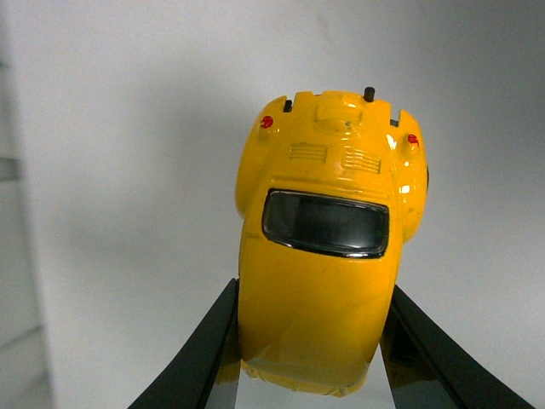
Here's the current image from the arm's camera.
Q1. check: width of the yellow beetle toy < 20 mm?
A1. no

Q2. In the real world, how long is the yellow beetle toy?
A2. ~75 mm

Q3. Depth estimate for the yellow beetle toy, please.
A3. ~74 mm

